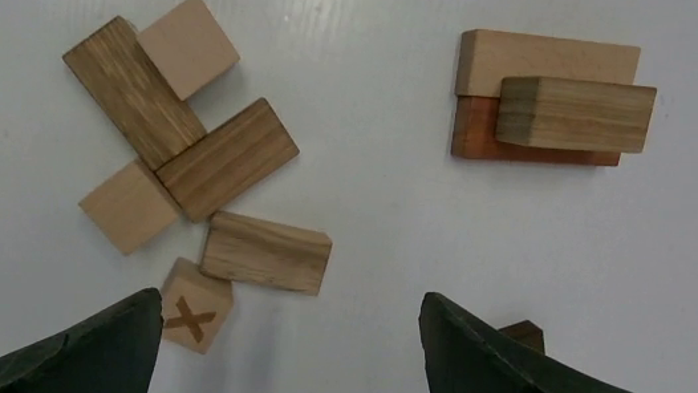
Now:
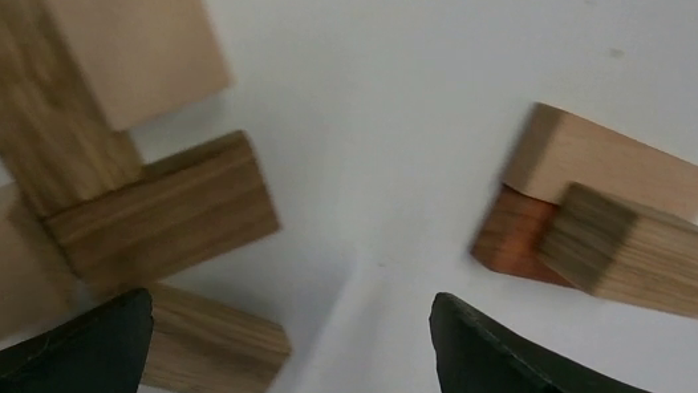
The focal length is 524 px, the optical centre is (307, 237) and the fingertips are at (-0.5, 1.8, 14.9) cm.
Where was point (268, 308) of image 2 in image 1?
[309, 214]
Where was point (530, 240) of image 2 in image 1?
[487, 129]
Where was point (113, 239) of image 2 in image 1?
[196, 177]
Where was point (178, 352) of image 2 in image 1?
[253, 252]
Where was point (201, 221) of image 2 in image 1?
[246, 154]
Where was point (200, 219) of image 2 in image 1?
[246, 153]
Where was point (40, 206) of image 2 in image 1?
[152, 163]
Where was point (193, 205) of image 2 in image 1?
[239, 145]
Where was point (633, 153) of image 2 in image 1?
[547, 46]
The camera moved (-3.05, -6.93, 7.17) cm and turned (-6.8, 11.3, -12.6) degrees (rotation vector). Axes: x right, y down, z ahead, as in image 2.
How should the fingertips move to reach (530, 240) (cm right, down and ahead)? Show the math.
Match in image 1: (487, 129)
Lens distortion: small
With the camera's turn undone = (487, 129) rotated by (6.8, -11.3, 12.6) degrees = (406, 100)
Disparity in y = 100 - 240 = -140 px
Pixels from centre = 100 - 237 = -137 px
Depth = (focal length * move down - pixels from centre * move ahead) / disparity = (524 * (-6.93) - (-137) * 7.17) / (-140) = (-3631.32 - (-982.29)) / (-140) = -2649.03 / (-140) = 18.9 cm
Right of the camera = (x - centre x) * depth / focal length = (530 - 307) * 18.9 / 524 = 8.0 cm
Down from the camera = (y - centre y) * depth / focal length = (240 - 237) * 18.9 / 524 = 0.1 cm
Offset = (right, down, depth) - fingertips = (8.0, 0.1, 18.9) - (-0.5, 1.8, 14.9) = (8.5, -1.7, 4.0) cm
Between the fingers? no
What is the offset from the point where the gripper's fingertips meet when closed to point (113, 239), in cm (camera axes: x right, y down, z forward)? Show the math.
Match in image 1: (196, 177)
Lens distortion: small
With the camera's turn undone = (196, 177) rotated by (6.8, -11.3, 12.6) degrees = (103, 70)
Disparity in y = 70 - 239 = -169 px
Pixels from centre = 70 - 237 = -167 px
Depth = (focal length * move down - pixels from centre * move ahead) / disparity = (524 * (-6.93) - (-167) * 7.17) / (-169) = (-3631.32 - (-1197.39)) / (-169) = -2433.93 / (-169) = 14.4 cm
Right of the camera = (x - centre x) * depth / focal length = (113 - 307) * 14.4 / 524 = -5.3 cm
Down from the camera = (y - centre y) * depth / focal length = (239 - 237) * 14.4 / 524 = 0.1 cm
Offset = (right, down, depth) - fingertips = (-5.3, 0.1, 14.4) - (-0.5, 1.8, 14.9) = (-4.8, -1.7, -0.5) cm
Between the fingers? maybe
